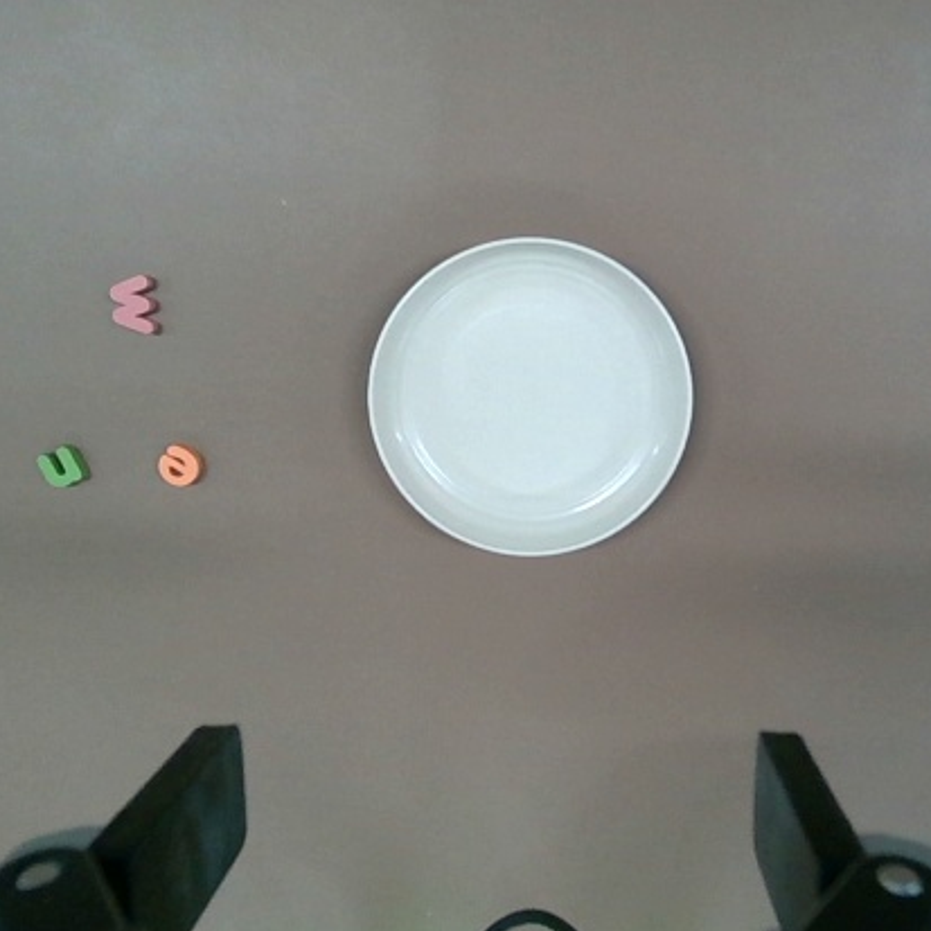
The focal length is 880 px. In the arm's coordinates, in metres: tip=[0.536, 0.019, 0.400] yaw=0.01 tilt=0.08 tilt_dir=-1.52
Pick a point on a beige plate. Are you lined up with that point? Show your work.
Beige plate: pixel (533, 395)
Going straight down, the gripper lands at: (539, 404)
Error right in the image ≈ -0.003 m
Error up in the image ≈ 0.006 m
Image right, in the arm's axes = (cos(yaw), sin(yaw)) = (cos(0.01), sin(0.01)) = (1.000, 0.010)
Image up, in the arm's axes = (-sin(yaw), cos(yaw)) = (-0.010, 1.000)
Move = error right × image right + error up × image up = -0.003 × (1.000, 0.010) + 0.006 × (-0.010, 1.000) = (-0.003, 0.006) m
New position = tip + move = (0.536, 0.019) + (-0.003, 0.006) = (0.533, 0.025) m
Distance to move = √((-0.003)² + 0.006²) = 0.007 m
Lined up (within 0.02 m)? 0.007 < 0.02, so yes
